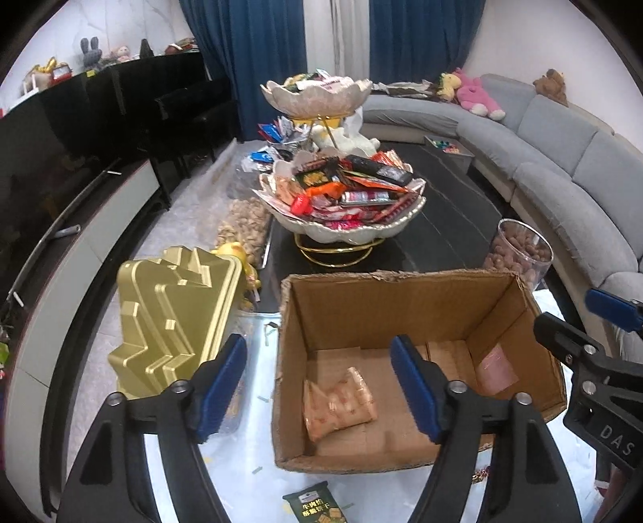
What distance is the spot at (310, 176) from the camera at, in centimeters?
That's 43.2 cm.
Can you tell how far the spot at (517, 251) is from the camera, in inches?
Somewhere near 8.8 in.
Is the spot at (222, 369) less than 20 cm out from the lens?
yes
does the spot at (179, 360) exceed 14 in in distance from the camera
no
